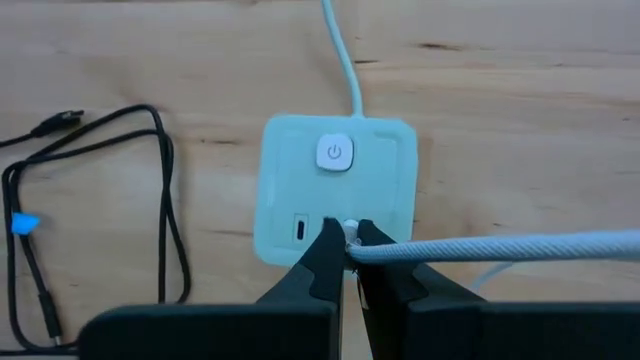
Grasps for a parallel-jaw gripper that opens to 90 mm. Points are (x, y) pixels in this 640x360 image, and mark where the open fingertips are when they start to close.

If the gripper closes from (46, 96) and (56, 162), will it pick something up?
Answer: Yes

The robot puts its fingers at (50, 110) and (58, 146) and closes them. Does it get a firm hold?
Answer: Yes

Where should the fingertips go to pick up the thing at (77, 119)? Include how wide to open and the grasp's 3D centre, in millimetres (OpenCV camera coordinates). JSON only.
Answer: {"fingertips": [[53, 109], [61, 144]], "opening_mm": 30, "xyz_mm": [-216, -44, 264]}

